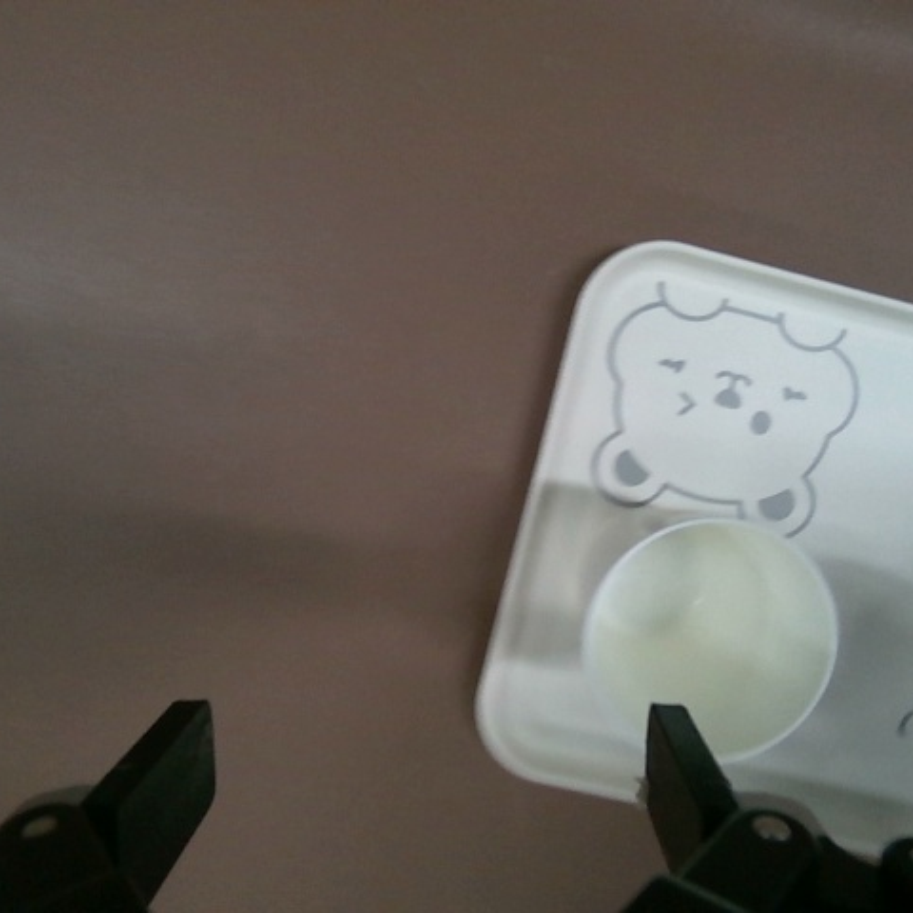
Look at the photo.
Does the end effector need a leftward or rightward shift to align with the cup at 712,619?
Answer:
right
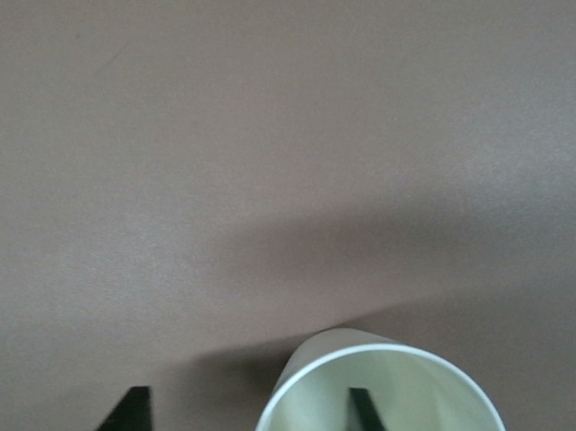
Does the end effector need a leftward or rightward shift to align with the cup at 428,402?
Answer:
right
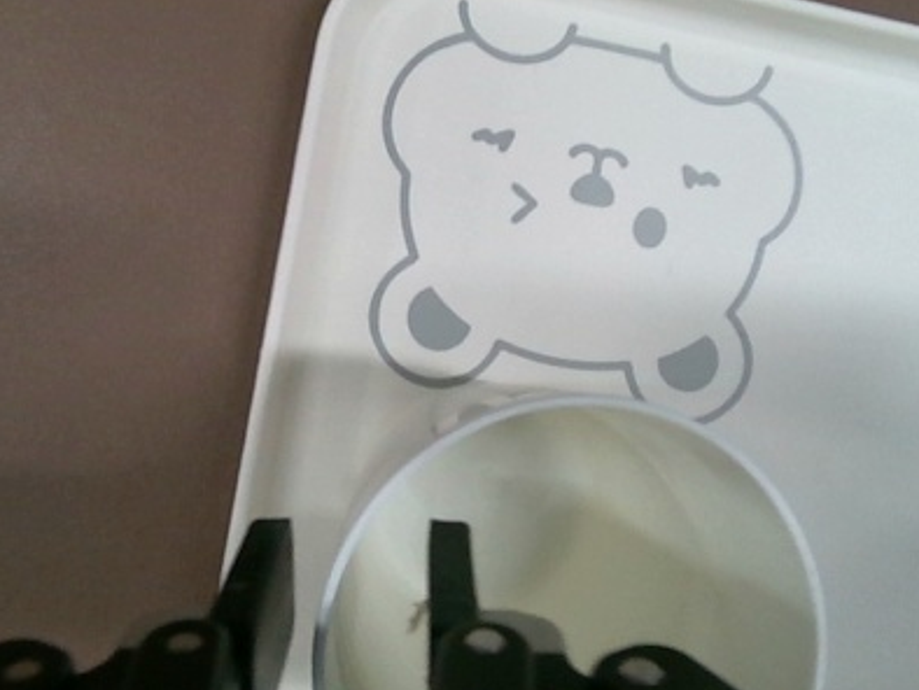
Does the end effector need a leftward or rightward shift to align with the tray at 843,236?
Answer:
right
